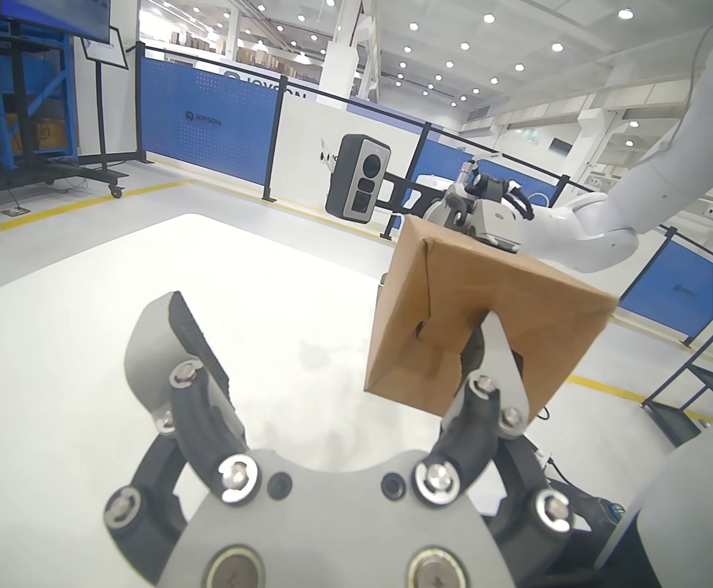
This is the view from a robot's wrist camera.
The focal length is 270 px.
(1) Compared with the brown carton at pixel <529, 289>, is pixel <265, 302> farther from the camera?
Options: Yes | No
Solution: Yes
(2) Tell me the distance between the camera and pixel <370, 251>.
Options: 261 centimeters | 512 centimeters
Solution: 261 centimeters
(3) How far into the scene is pixel <308, 114>, counting from the camera?
Options: 161 centimeters | 402 centimeters | 254 centimeters
Solution: 254 centimeters
(4) Estimate the real-world distance between pixel <370, 251> and the brown carton at pixel <529, 289>.
Options: 531 centimeters | 255 centimeters
Solution: 255 centimeters
(5) Seen from the camera, which is farther off, pixel <288, 94> or pixel <174, 151>?
Options: pixel <288, 94> | pixel <174, 151>
Solution: pixel <174, 151>
(6) Is the distance from the camera to pixel <165, 168> greater than the distance to pixel <169, 499>?
Options: No | Yes
Solution: Yes
